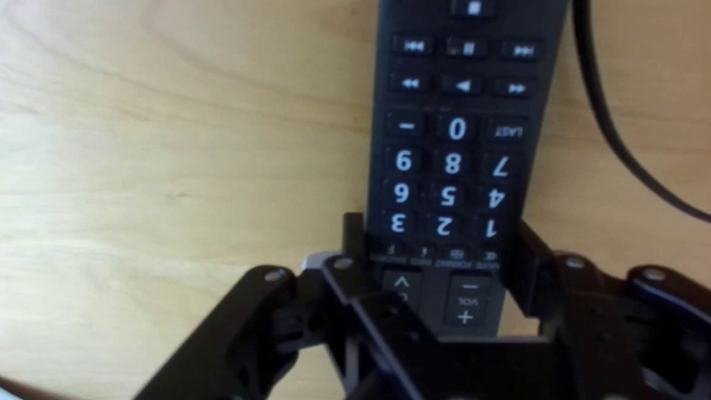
Of the point at (436, 39) and the point at (356, 140), the more remote from the camera is the point at (356, 140).
From the point at (692, 11) to the point at (436, 39) it is 84 millimeters.
Relative to the camera, the point at (170, 46) sits at a depth of 151 millimeters.
Looking through the camera, the point at (616, 39) is about 141 millimeters away.
The 3D distance between the point at (170, 46) and the point at (356, 140) comes to 72 millimeters.
From the viewpoint of this photo, the point at (692, 11) is 137 millimeters away.
From the lens, the point at (27, 51) is about 155 millimeters away.
